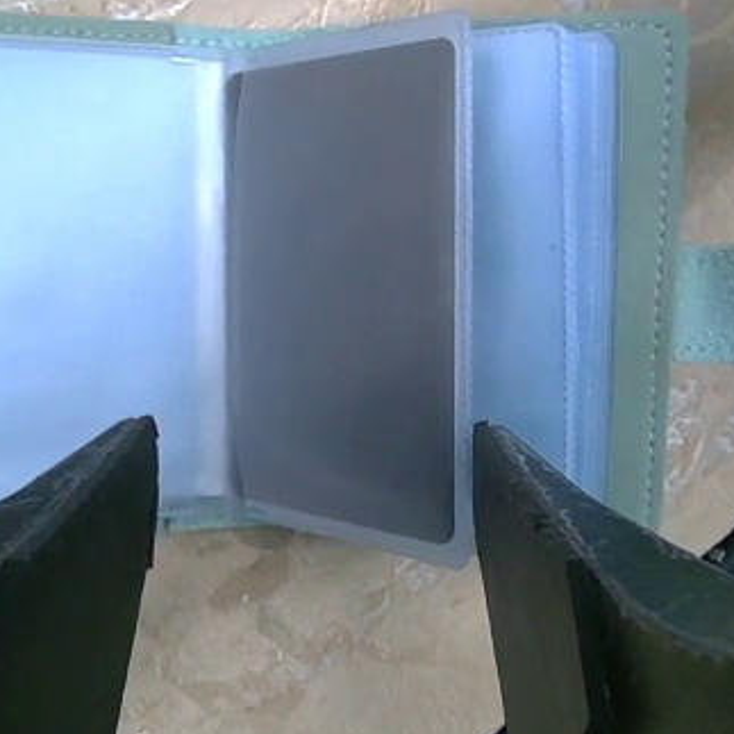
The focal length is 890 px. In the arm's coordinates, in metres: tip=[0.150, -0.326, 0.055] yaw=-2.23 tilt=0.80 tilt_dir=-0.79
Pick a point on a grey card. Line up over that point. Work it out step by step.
Grey card: at (346, 280)
Where the gripper would land: (303, 424)
Error right in the image ≈ 0.008 m
Error up in the image ≈ 0.026 m
Image right, in the arm's axes = (cos(yaw), sin(yaw)) = (cos(-2.23), sin(-2.23)) = (-0.612, -0.790)
Image up, in the arm's axes = (-sin(yaw), cos(yaw)) = (0.790, -0.612)
Move = error right × image right + error up × image up = 0.008 × (-0.612, -0.790) + 0.026 × (0.790, -0.612) = (0.016, -0.022) m
New position = tip + move = (0.150, -0.326) + (0.016, -0.022) = (0.166, -0.348) m
Distance to move = √(0.016² + (-0.022)²) = 0.027 m
Lined up already (within 0.02 m)? 0.027 ≥ 0.02, so no
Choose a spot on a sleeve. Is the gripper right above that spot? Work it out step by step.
Sleeve: at (462, 310)
Where the gripper would land: (303, 424)
Error right in the image ≈ 0.023 m
Error up in the image ≈ 0.022 m
Image right, in the arm's axes = (cos(yaw), sin(yaw)) = (cos(-2.23), sin(-2.23)) = (-0.612, -0.790)
Image up, in the arm's axes = (-sin(yaw), cos(yaw)) = (0.790, -0.612)
Move = error right × image right + error up × image up = 0.023 × (-0.612, -0.790) + 0.022 × (0.790, -0.612) = (0.003, -0.032) m
New position = tip + move = (0.150, -0.326) + (0.003, -0.032) = (0.153, -0.358) m
Distance to move = √(0.003² + (-0.032)²) = 0.032 m
Lined up (within 0.02 m)? 0.032 ≥ 0.02, so no
